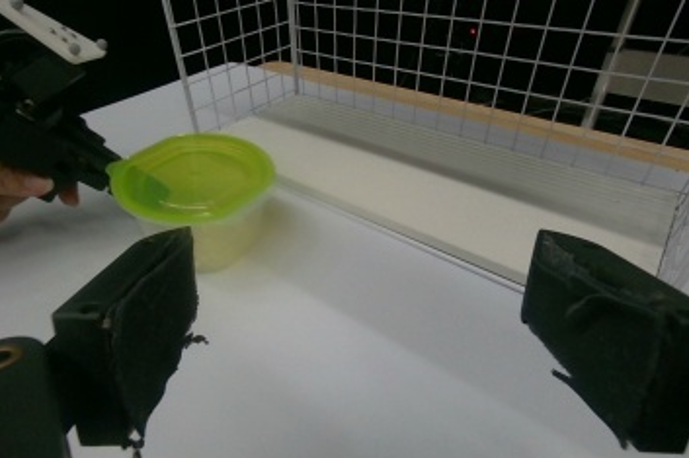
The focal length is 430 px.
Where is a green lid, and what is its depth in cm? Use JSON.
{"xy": [188, 180], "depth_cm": 33.9}
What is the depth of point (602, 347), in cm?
7.2
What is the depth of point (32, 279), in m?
0.301
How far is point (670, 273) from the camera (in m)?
0.256
